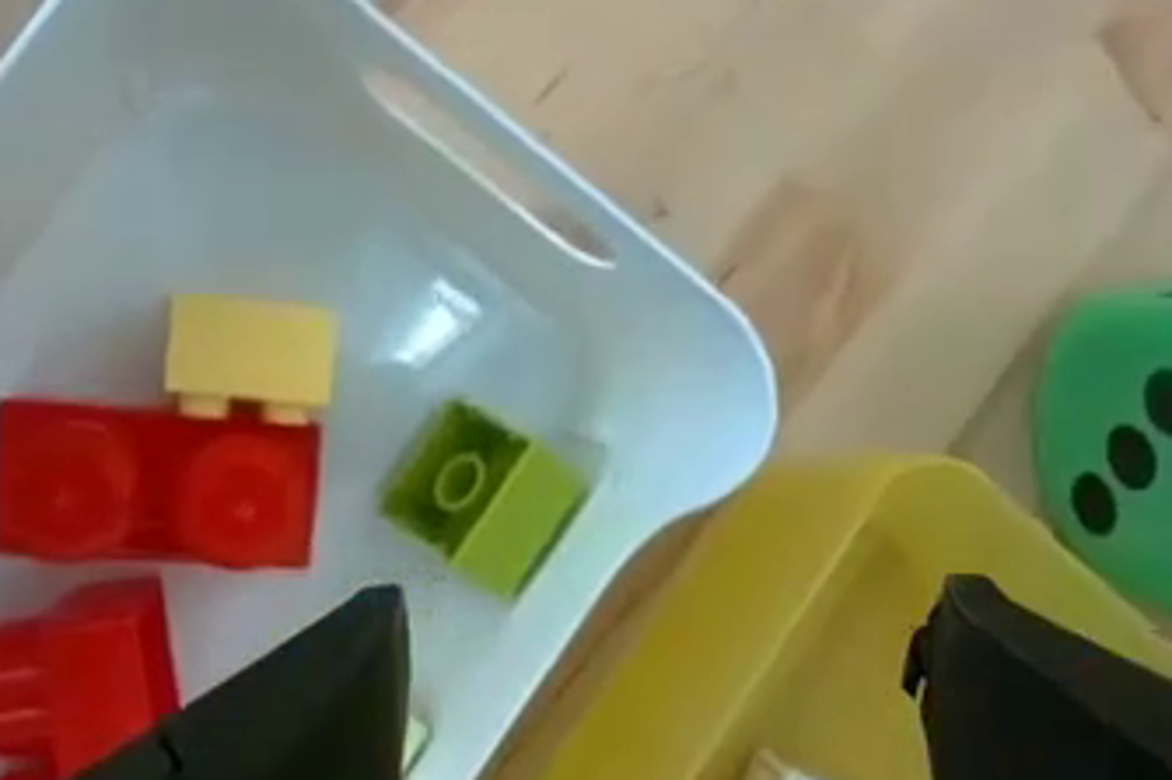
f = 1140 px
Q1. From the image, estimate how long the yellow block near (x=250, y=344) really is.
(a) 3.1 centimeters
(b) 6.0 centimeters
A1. (a)

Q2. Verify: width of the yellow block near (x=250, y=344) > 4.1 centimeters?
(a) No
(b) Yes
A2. (a)

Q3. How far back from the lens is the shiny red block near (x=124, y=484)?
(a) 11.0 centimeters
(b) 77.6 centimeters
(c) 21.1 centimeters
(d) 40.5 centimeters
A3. (c)

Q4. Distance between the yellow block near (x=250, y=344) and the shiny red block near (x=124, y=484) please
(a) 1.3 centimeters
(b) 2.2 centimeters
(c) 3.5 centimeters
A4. (c)

